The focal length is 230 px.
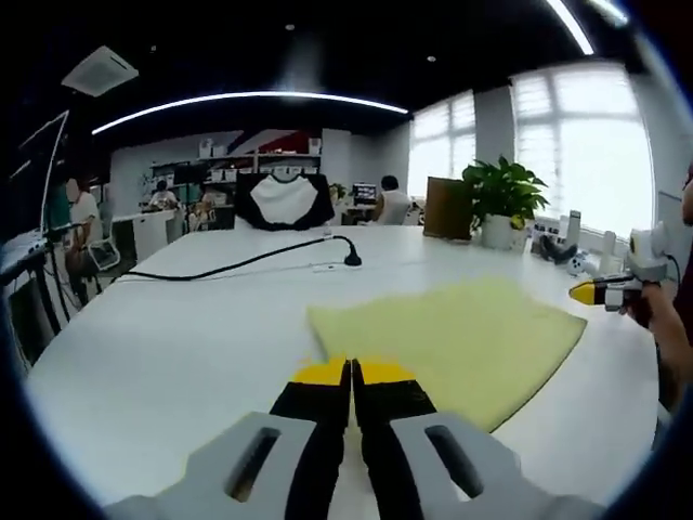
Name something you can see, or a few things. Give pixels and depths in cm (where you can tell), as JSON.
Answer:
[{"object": "pale yellow cloth garment", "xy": [454, 341], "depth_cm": 21.2}, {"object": "white worktop", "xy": [162, 336]}]

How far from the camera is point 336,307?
0.29 m

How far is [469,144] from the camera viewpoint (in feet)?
8.67

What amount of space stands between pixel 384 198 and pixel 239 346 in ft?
8.77

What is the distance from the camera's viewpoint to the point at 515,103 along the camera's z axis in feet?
5.66

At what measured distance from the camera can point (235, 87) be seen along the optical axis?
2.55 meters

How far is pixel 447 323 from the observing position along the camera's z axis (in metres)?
0.25

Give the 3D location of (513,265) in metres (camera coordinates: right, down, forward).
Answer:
(0.458, 0.025, 0.539)

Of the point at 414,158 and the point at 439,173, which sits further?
the point at 414,158

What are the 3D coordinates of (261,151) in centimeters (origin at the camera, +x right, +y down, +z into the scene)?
(-213.0, -242.7, 450.9)

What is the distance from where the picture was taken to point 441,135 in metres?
3.17

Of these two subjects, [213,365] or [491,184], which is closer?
[213,365]

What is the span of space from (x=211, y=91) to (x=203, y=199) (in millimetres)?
2031

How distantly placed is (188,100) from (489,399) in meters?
4.31

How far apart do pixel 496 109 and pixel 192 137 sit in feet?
19.34

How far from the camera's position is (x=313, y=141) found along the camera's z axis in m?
4.59

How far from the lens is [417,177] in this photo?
12.843 feet

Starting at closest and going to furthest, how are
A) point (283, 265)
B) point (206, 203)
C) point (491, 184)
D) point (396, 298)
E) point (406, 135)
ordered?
point (396, 298)
point (283, 265)
point (491, 184)
point (206, 203)
point (406, 135)
